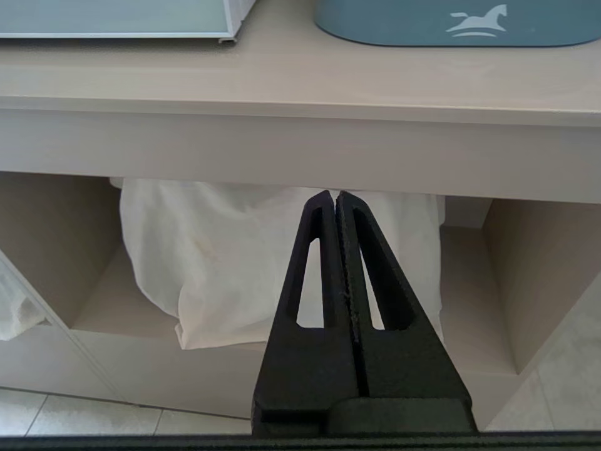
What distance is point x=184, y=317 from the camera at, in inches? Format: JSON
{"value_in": 29.5}
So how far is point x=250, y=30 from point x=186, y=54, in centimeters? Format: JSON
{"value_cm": 8.8}
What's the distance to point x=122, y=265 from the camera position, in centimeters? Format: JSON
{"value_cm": 88.5}
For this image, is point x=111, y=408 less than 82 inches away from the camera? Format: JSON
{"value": true}
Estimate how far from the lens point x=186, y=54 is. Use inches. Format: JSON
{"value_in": 17.4}
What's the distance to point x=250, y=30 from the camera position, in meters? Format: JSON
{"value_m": 0.482}
